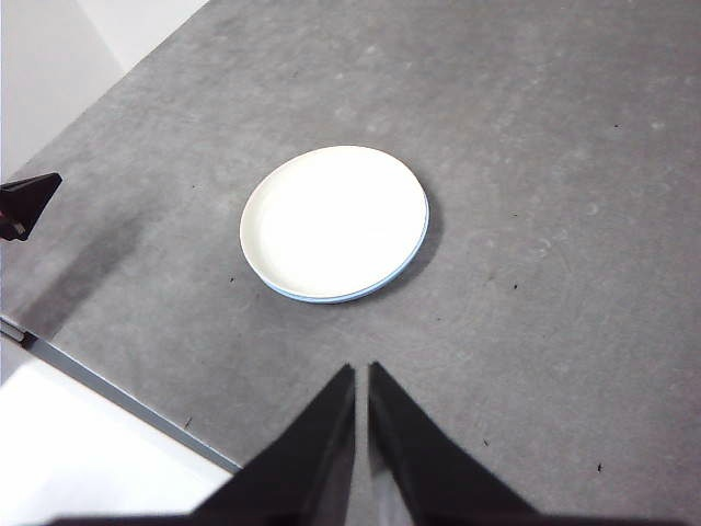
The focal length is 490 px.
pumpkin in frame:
No.
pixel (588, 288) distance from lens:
17.5 inches.
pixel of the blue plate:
(408, 258)
